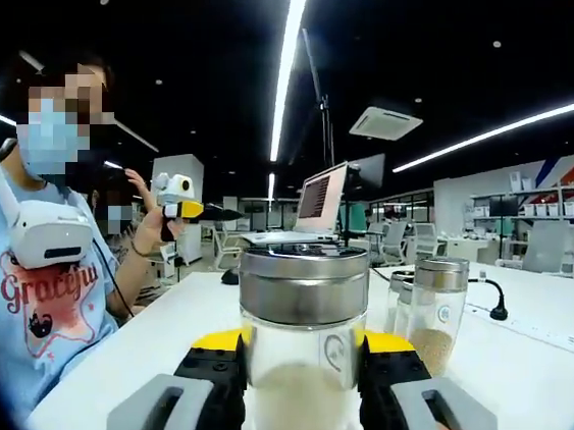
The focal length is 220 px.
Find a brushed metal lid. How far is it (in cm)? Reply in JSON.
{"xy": [294, 283], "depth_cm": 7.0}
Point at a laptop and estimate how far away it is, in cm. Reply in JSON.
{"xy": [321, 194], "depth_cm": 78.0}
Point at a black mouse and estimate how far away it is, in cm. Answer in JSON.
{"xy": [230, 276], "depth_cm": 52.5}
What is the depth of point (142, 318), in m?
0.255
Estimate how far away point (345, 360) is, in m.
0.075
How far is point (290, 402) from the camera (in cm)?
7.0
